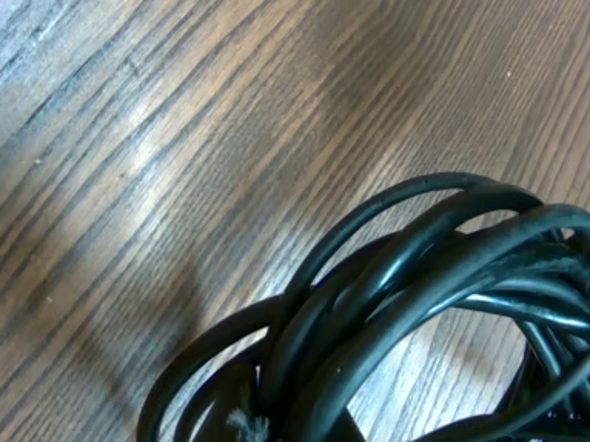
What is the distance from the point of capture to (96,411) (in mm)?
148

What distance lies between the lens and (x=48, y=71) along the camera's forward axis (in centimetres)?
13.2

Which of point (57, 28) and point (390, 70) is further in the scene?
point (390, 70)

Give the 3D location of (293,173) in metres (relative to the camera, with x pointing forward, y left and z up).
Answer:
(0.173, 0.001, 0.016)

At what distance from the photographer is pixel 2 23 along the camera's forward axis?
0.413ft

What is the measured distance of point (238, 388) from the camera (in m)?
0.081

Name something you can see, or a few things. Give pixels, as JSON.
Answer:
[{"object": "looped cables", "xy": [459, 253]}]

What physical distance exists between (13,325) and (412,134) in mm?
151

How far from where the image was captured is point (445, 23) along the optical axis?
0.653 feet

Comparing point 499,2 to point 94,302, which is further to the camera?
point 499,2

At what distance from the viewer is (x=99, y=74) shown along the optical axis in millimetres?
139

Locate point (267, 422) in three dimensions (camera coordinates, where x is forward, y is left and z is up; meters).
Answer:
(0.078, 0.004, -0.032)

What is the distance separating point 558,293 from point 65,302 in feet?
0.409

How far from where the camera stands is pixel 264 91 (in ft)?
0.537

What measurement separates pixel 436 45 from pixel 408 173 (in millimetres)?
52

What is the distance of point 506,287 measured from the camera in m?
0.093

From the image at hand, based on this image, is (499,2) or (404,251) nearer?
(404,251)

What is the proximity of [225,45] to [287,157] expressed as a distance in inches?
1.62
